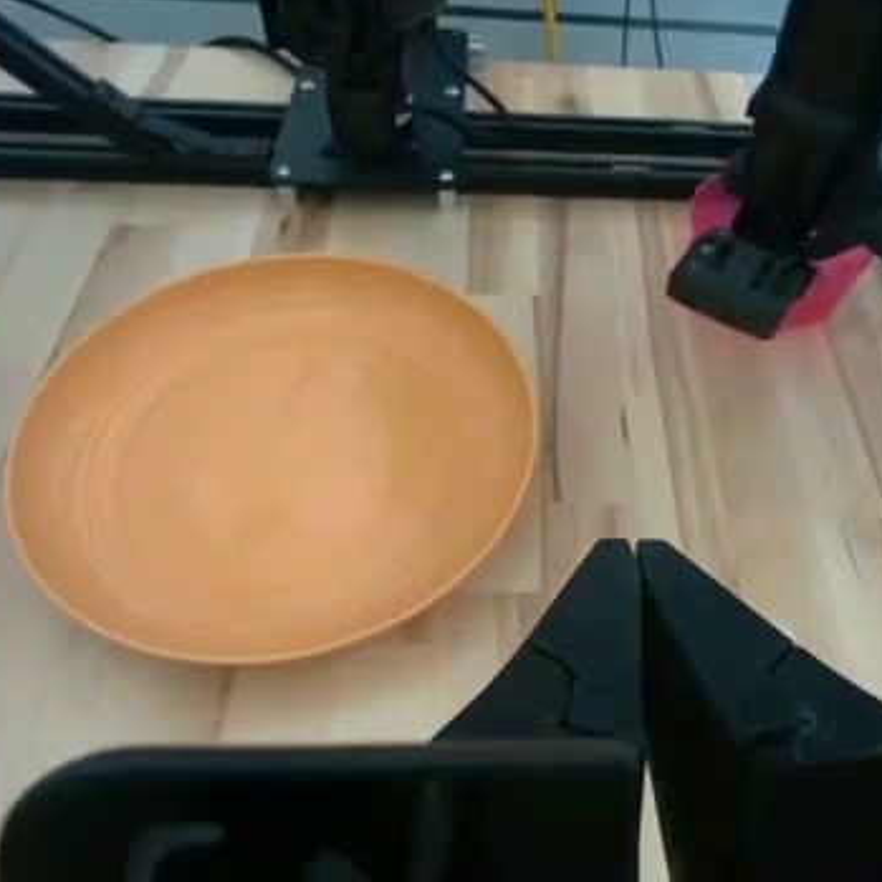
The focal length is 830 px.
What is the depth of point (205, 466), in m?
0.412
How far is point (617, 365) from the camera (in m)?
0.487
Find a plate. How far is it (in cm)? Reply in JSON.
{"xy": [274, 451], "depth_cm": 42.2}
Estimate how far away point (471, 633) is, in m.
0.375
